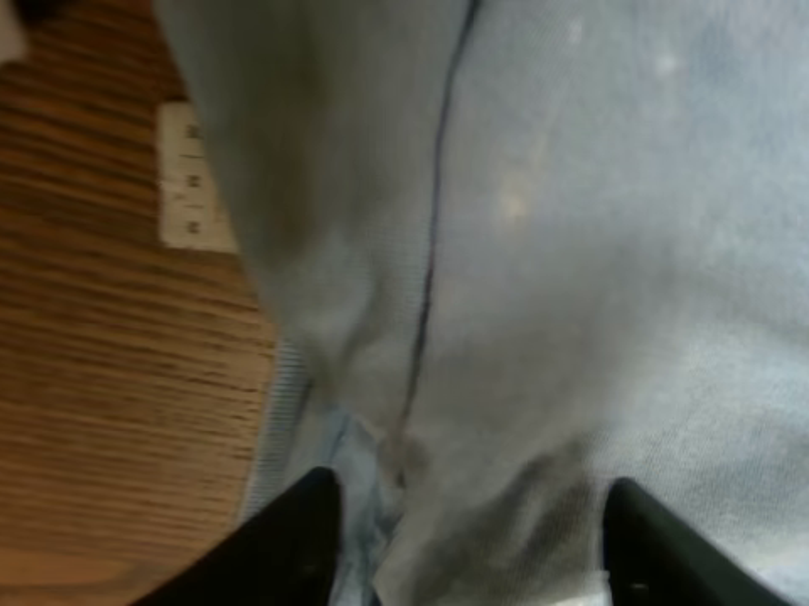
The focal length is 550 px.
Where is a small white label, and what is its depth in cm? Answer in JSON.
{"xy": [194, 226], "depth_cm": 10.3}
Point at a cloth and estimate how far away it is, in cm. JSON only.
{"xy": [626, 217], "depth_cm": 10.2}
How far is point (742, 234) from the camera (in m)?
0.11
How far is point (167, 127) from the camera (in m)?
0.10
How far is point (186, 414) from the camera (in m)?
0.12
